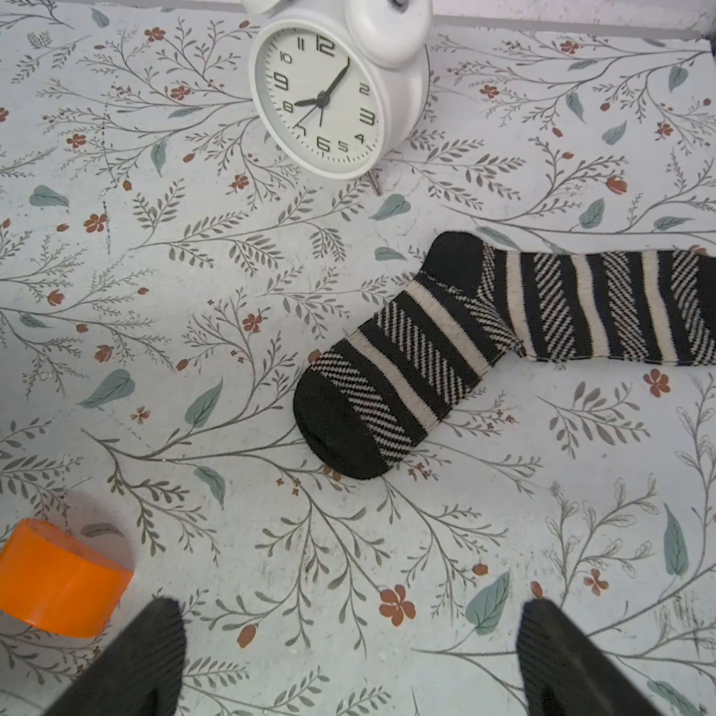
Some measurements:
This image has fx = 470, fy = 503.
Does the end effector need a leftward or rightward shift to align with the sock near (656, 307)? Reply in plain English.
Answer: From the hand's current position, the sock is to the right.
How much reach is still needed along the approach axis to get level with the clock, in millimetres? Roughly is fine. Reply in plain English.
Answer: The forward offset of the clock from the gripper's fingertips along the gripper's axis is 265 mm.
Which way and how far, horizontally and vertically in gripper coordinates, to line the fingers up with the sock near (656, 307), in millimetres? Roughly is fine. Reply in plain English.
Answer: The in-plane displacement from the gripper axis to the sock near (656, 307) amounts to 203 mm right and 23 mm down.
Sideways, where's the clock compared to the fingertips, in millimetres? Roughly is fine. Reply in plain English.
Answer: To line the gripper up with the clock, it needs to move 10 mm left.
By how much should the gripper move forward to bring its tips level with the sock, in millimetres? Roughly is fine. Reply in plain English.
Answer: The gripper's remaining advance to be level with the sock is 236 mm.
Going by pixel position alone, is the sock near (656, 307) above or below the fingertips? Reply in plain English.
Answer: In the image, the sock near (656, 307) is above the fingertips.
